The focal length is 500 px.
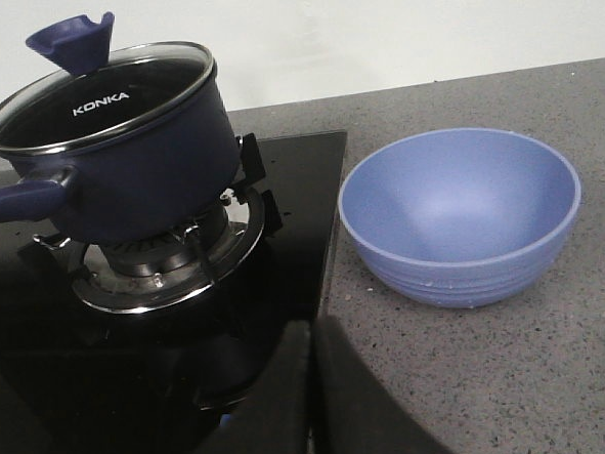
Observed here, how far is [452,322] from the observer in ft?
1.085

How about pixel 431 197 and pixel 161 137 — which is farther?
pixel 431 197

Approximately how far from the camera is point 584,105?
1.643 feet

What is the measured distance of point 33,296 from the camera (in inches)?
17.52

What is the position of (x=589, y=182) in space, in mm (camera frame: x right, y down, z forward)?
(235, -36, 408)

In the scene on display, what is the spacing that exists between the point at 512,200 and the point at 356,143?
204 mm

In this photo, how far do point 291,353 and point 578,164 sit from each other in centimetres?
41.9

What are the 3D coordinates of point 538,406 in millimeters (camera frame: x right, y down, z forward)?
(129, 98, 274)

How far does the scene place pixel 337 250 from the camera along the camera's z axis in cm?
41.3

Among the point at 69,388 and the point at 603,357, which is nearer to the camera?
the point at 603,357

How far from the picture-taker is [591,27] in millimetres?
546

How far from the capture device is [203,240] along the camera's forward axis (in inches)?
16.31

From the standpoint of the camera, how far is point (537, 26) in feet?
1.814

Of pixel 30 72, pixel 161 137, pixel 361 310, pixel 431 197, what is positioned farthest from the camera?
pixel 30 72

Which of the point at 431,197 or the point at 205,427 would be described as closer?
the point at 205,427

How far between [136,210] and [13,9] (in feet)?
1.480

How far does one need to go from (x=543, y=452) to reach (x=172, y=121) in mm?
288

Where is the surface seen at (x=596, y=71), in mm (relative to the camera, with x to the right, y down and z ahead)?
(324, -171, 546)

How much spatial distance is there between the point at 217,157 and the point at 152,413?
181 millimetres

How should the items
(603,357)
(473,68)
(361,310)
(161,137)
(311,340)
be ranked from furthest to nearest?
1. (473,68)
2. (361,310)
3. (161,137)
4. (603,357)
5. (311,340)

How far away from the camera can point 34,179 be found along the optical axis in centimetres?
31.7

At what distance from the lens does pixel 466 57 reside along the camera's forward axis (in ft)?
1.926

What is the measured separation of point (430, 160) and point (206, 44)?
36.1cm
